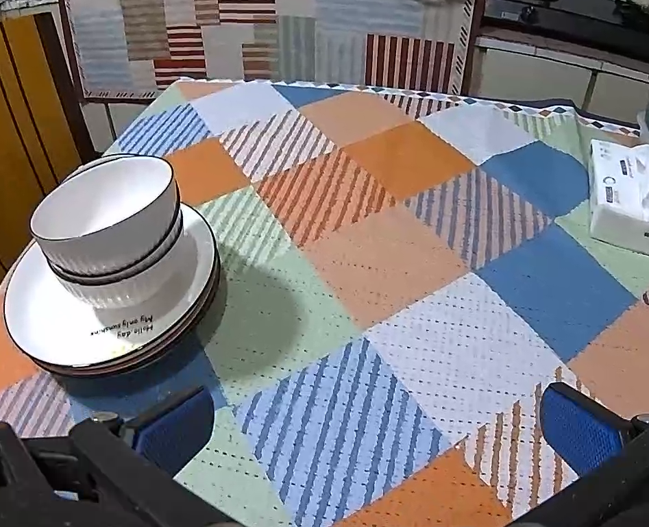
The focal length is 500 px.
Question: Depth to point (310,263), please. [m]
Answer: 0.48 meters

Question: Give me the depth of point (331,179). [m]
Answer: 0.57 meters

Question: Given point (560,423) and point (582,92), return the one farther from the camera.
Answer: Point (582,92)

